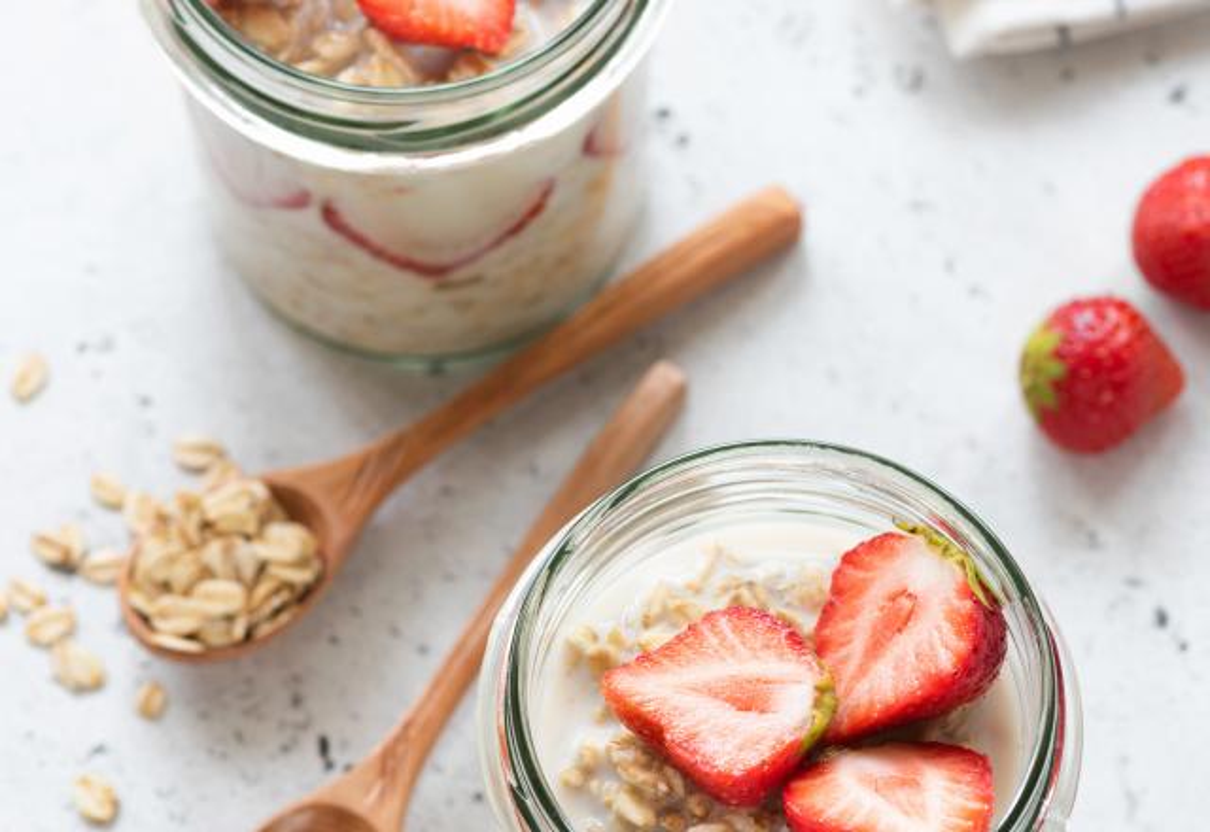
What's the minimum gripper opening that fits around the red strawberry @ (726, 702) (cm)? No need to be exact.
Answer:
Roughly 3 centimetres.
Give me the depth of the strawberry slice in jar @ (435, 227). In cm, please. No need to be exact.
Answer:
Roughly 52 centimetres.
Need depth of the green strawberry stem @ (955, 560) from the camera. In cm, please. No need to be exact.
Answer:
Roughly 46 centimetres.
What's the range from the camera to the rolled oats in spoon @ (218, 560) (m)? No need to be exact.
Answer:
Roughly 0.54 metres.
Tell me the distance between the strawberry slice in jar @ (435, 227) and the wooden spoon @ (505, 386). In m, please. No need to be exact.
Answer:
Roughly 0.05 metres.
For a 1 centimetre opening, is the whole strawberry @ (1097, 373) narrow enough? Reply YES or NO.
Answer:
NO.
